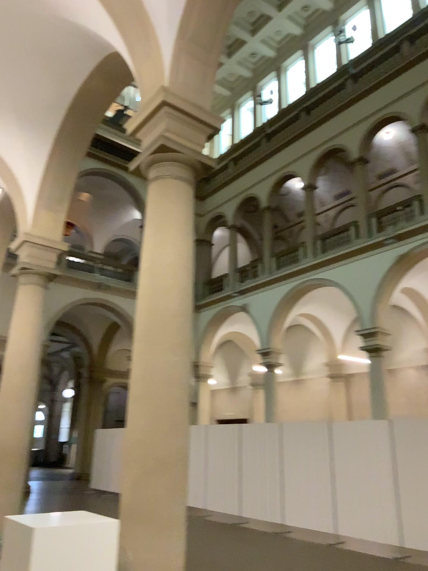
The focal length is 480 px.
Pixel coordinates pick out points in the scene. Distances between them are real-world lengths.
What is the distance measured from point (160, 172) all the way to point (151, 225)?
1.83ft

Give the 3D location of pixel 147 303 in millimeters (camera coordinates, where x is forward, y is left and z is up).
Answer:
(4121, 584, -167)

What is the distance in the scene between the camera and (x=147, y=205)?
14.7ft

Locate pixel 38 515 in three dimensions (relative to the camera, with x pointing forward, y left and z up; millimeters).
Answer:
(3240, 1200, -1568)

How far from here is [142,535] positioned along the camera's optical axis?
3.54 meters

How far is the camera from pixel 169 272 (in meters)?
4.24

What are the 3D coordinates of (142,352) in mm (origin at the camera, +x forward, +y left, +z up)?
(3967, 600, -568)

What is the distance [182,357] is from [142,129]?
2.37 metres

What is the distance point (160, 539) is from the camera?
11.7ft

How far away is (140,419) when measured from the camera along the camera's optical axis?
379 centimetres

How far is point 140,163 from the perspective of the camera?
470cm

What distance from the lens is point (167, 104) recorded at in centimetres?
478

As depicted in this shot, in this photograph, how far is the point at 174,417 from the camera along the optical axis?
3844 mm

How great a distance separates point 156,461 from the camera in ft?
12.2
